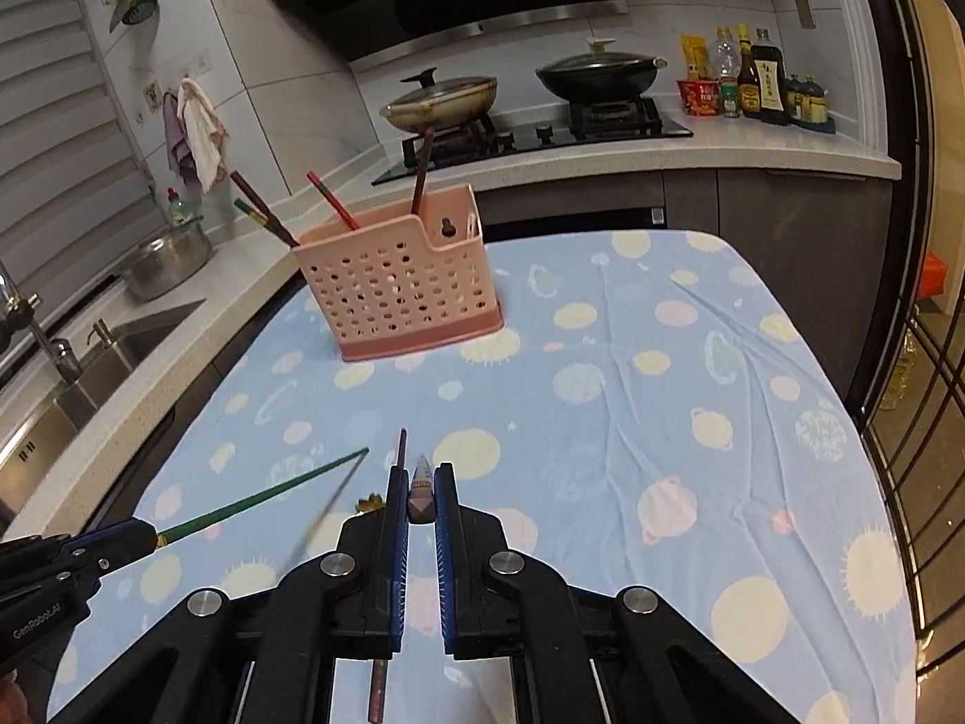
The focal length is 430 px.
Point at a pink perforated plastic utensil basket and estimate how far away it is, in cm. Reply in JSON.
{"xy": [394, 288], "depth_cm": 42.2}
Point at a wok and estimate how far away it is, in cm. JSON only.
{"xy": [595, 78], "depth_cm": 74.0}
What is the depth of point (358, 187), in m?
1.027
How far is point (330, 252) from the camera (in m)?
0.398
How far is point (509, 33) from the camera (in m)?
0.982
